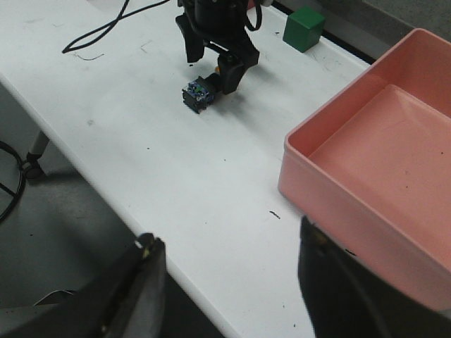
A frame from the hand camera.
Moving straight along its axis, the tool tip reaches the level of the salmon plastic bin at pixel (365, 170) after 35.0 cm.
The arm's lateral step to align the jaws with the salmon plastic bin is 19.1 cm to the right.
